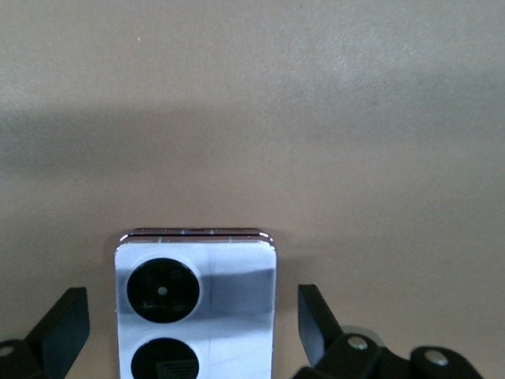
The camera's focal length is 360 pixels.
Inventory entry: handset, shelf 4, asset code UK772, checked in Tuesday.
Prompt: What lateral offset separates the pale-lilac phone at (x=196, y=309) from the gripper's fingertips?
Response: 2 millimeters right.

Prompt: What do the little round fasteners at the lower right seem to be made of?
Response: They seem to be made of metal.

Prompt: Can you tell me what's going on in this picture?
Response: A pale, shiny phone with two big round camera lenses lies on a plain beige-brown surface between two black gripper fingers.

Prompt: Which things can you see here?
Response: A phone, two black gripper fingers, a plain surface

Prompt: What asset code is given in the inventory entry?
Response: The asset code is UK772.

Prompt: In the gripper's frame of reference, is the pale-lilac phone at (x=196, y=309) up or down from the jaws' axis, and how much?
Response: 5 millimeters down.

